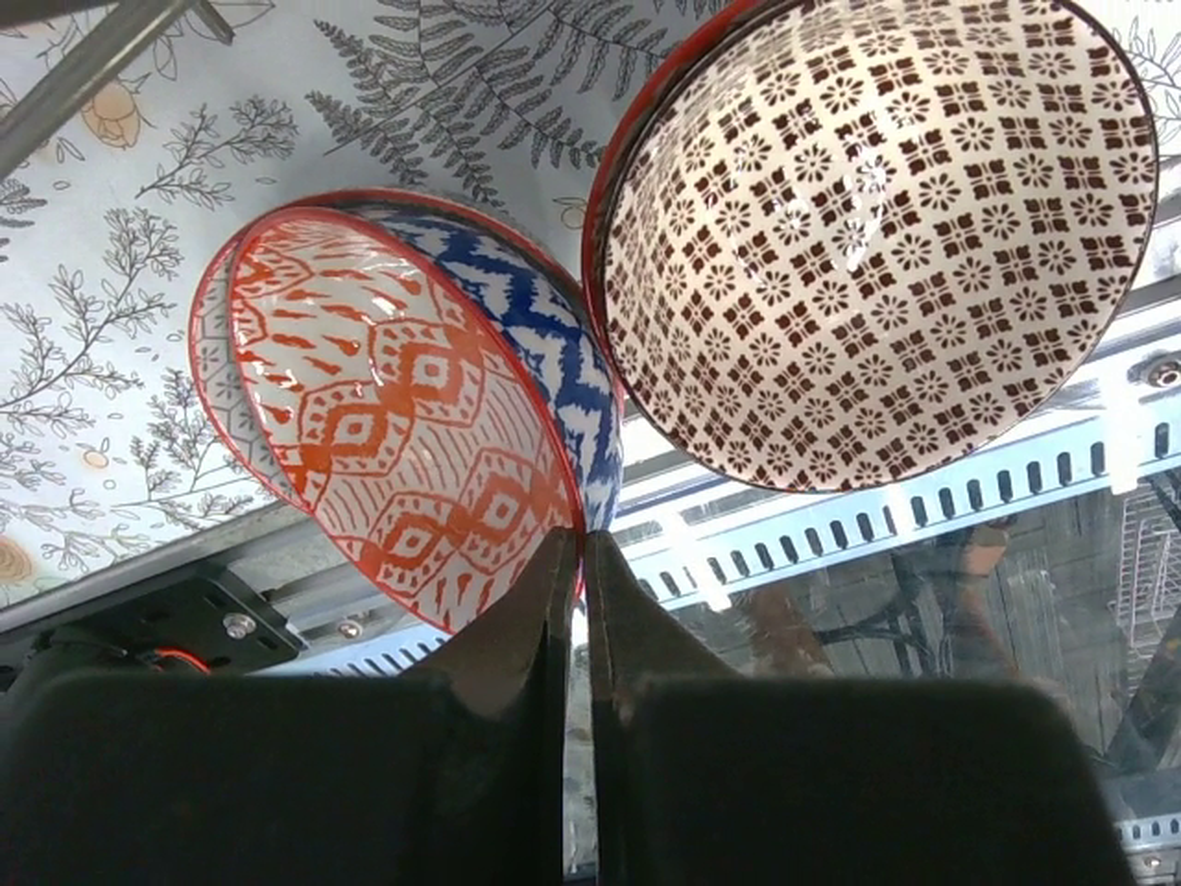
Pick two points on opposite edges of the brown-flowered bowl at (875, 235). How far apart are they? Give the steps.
Physical size ≈ 11.6 cm
Edges: (593, 245), (1145, 245)
Size in pixels = 1145 - 593 = 552 px
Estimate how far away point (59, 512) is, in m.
0.304
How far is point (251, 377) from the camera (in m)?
0.190
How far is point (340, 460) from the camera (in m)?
0.201
